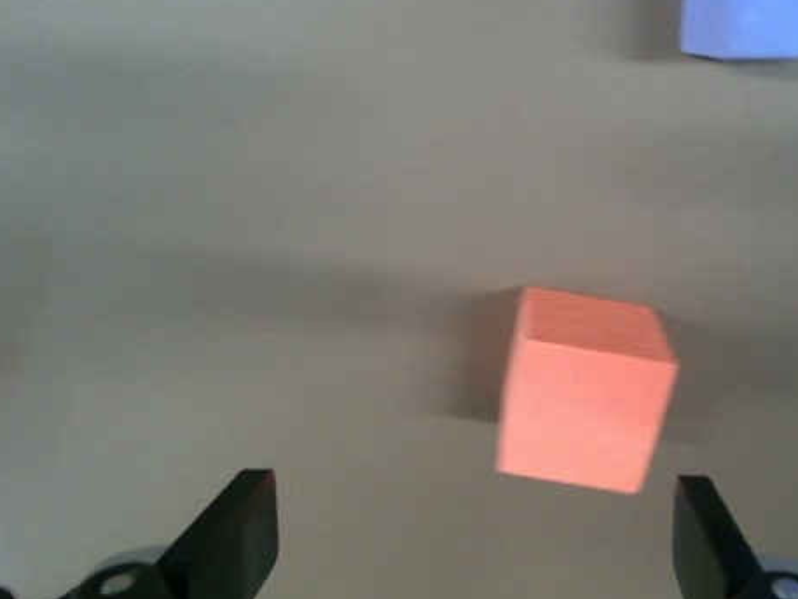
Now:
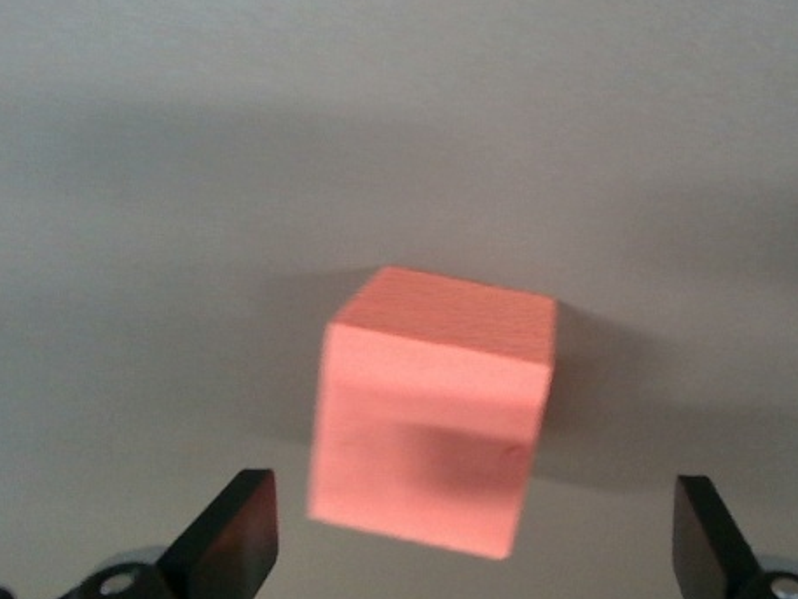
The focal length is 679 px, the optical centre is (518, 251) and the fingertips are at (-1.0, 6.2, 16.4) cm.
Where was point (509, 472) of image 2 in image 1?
[643, 436]
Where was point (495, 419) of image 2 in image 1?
[635, 402]
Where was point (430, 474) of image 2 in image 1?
[586, 439]
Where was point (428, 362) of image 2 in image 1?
[590, 364]
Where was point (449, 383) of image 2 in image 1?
[605, 378]
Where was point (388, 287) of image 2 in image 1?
[540, 305]
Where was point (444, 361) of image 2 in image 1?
[601, 363]
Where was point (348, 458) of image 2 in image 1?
[528, 430]
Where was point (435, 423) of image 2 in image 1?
[593, 405]
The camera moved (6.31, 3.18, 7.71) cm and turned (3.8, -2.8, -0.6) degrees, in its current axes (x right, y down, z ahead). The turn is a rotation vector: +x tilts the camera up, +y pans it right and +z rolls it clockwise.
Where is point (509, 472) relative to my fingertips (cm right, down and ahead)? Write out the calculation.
Match in image 1: (643, 436)
Lens distortion: small
With the camera's turn undone = (643, 436) rotated by (-3.8, 2.8, 0.6) degrees = (678, 489)
Disparity in x = 678 − 509 = 169 px
Pixels from centre = 678 − 518 = 160 px
Depth = (focal length × move right − pixels from centre × move ahead) ÷ disparity = (679 × 6.31 − 160 × 7.71) ÷ 169 = (4284.49 − 1233.6) ÷ 169 = 3050.89 ÷ 169 = 18.1 cm
Right of the camera = (x − centre x) × depth ÷ focal length = (509 − 518) × 18.1 ÷ 679 = -0.2 cm
Down from the camera = (y − centre y) × depth ÷ focal length = (472 − 251) × 18.1 ÷ 679 = 5.9 cm
Offset = (right, down, depth) − fingertips = (-0.2, 5.9, 18.1) − (-1.0, 6.2, 16.4) = (0.8, -0.3, 1.7) cm
Between the fingers? no
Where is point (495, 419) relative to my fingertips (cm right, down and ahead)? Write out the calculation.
Match in image 1: (635, 402)
Lens distortion: small
With the camera's turn undone = (635, 402) rotated by (-3.8, 2.8, 0.6) degrees = (670, 453)
Disparity in x = 670 − 495 = 175 px
Pixels from centre = 670 − 518 = 152 px
Depth = (focal length × move right − pixels from centre × move ahead) ÷ disparity = (679 × 6.31 − 152 × 7.71) ÷ 175 = (4284.49 − 1171.92) ÷ 175 = 3112.57 ÷ 175 = 17.8 cm
Right of the camera = (x − centre x) × depth ÷ focal length = (495 − 518) × 17.8 ÷ 679 = -0.6 cm
Down from the camera = (y − centre y) × depth ÷ focal length = (419 − 251) × 17.8 ÷ 679 = 4.4 cm
Offset = (right, down, depth) − fingertips = (-0.6, 4.4, 17.8) − (-1.0, 6.2, 16.4) = (0.4, -1.8, 1.4) cm
Between the fingers? no
